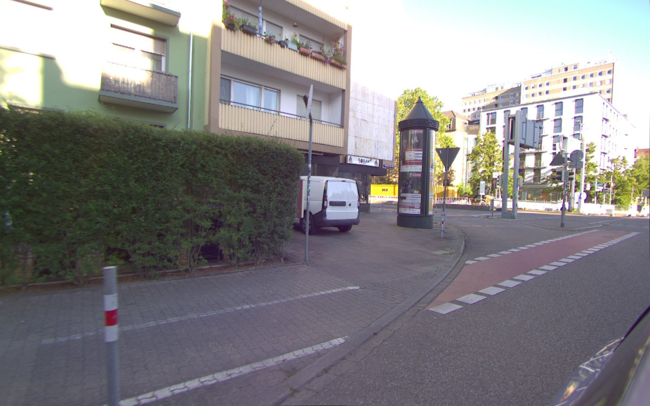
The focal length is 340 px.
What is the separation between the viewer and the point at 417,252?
8480 millimetres

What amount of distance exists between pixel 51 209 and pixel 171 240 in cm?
165

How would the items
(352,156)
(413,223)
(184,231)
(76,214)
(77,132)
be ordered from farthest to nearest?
(352,156) → (413,223) → (184,231) → (76,214) → (77,132)

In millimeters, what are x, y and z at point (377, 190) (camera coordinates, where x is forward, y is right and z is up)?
(53289, 9073, 1346)

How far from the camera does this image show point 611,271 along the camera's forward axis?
22.1ft

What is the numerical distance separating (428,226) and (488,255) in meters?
5.50

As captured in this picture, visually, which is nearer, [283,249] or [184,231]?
[184,231]

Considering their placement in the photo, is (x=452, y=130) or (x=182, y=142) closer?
(x=182, y=142)

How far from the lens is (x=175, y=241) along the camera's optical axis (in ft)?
18.9

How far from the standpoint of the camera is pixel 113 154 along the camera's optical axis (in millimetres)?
4882

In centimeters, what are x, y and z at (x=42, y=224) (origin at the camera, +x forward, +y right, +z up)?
(456, -377, -33)

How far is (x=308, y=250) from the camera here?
23.3 ft

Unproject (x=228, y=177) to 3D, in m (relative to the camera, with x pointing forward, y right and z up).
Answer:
(6.01, -1.65, 0.38)

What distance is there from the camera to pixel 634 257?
8247 millimetres

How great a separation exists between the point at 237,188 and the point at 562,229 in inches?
621

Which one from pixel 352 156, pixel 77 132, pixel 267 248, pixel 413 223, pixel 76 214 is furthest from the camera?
pixel 352 156

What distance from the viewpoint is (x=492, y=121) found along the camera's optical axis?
6613 centimetres

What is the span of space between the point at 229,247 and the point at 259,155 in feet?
5.95

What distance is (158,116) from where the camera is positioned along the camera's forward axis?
11.9 meters

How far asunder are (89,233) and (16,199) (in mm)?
909

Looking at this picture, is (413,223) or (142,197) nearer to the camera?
(142,197)

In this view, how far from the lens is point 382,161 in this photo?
2281 centimetres

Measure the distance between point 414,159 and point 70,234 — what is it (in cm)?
1201
